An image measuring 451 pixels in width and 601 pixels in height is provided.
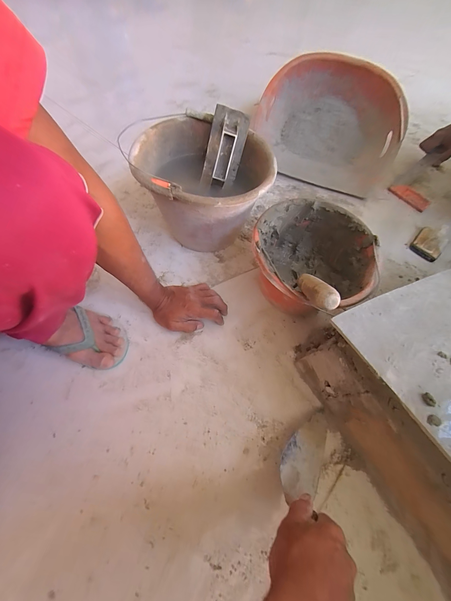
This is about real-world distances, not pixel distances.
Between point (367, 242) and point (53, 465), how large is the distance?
69.2 cm

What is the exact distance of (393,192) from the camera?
74.3 centimetres

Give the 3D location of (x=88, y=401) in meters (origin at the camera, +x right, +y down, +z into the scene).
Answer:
(-0.258, 0.191, 0.456)

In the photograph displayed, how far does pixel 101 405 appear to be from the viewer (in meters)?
0.454

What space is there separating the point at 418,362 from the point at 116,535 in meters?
0.509

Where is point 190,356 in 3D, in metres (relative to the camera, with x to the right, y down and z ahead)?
(-0.073, 0.116, 0.503)

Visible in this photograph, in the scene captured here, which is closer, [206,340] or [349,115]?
[206,340]

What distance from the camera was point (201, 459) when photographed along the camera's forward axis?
42.4cm

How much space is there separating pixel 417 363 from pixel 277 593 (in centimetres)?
29.1

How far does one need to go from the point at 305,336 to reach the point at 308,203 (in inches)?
11.12

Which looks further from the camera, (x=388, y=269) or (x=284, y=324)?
(x=388, y=269)

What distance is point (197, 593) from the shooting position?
1.151 ft

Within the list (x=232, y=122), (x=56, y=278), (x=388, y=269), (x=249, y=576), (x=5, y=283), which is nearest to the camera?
(x=5, y=283)

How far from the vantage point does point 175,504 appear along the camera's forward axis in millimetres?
396

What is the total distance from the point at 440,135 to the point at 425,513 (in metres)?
0.974

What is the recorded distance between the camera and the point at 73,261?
184 mm

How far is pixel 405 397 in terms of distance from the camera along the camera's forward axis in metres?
0.299

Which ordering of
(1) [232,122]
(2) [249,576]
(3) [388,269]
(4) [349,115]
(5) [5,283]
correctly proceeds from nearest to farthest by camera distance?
(5) [5,283]
(2) [249,576]
(1) [232,122]
(3) [388,269]
(4) [349,115]

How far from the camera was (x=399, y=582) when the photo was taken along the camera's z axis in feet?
1.201

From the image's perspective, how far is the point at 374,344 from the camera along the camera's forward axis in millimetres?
332

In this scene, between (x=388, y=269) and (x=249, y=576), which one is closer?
(x=249, y=576)

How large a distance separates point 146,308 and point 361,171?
0.763 m

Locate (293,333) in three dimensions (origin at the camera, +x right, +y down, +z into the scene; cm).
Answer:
(15.0, 7.2, 53.7)
